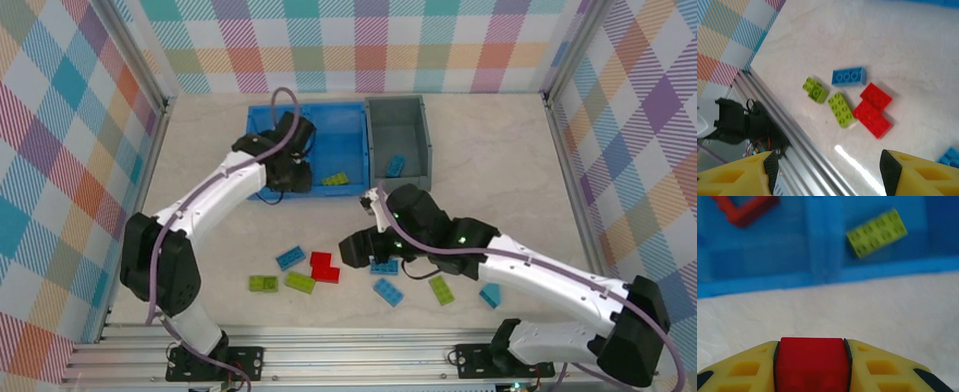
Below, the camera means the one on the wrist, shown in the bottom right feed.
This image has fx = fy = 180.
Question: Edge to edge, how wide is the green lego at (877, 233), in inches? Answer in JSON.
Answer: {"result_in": 1.3}

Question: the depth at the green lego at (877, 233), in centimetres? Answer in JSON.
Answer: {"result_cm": 20.3}

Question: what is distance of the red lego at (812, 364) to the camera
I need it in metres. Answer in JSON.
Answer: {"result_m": 0.067}

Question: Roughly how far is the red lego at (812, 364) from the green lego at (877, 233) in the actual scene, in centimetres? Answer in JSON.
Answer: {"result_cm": 17.9}

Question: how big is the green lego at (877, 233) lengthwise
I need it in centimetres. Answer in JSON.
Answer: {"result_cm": 6.2}

